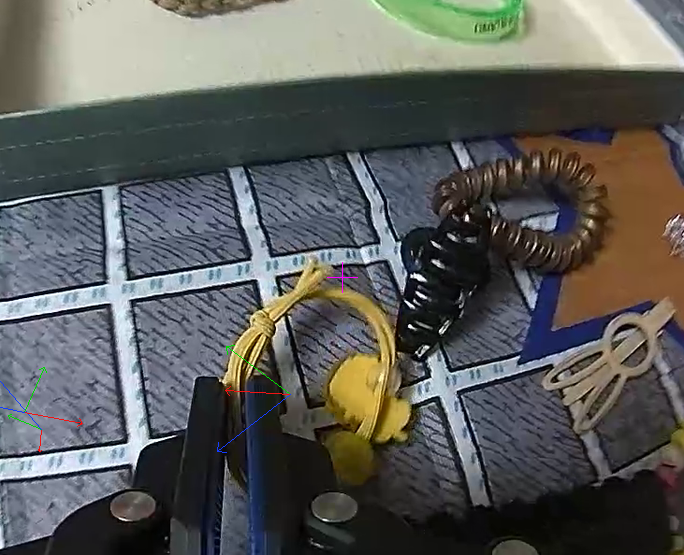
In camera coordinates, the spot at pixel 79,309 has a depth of 14 centimetres.
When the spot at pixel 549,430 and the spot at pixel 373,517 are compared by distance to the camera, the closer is the spot at pixel 373,517.
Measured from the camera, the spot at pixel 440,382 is 15 centimetres away.
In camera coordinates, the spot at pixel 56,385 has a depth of 13 centimetres.
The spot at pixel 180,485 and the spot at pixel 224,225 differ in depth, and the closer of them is the spot at pixel 180,485.
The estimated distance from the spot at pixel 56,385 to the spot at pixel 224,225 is 7 centimetres.
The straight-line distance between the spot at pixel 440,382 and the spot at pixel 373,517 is 8 centimetres.
